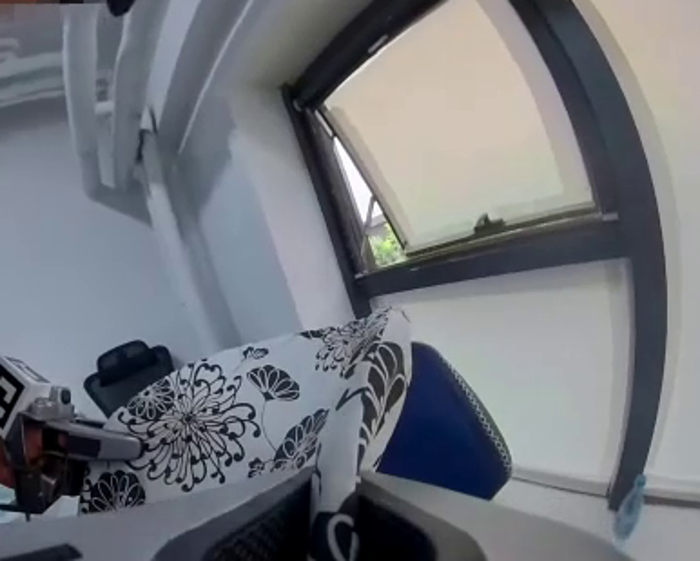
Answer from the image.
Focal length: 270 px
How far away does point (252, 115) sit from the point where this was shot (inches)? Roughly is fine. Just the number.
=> 36
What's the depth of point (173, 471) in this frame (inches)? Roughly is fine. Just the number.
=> 8
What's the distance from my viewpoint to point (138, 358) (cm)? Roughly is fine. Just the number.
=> 114
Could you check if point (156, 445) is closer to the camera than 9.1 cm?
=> nope
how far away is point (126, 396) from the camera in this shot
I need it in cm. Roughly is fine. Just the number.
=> 102
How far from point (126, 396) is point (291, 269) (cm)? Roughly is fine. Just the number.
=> 110
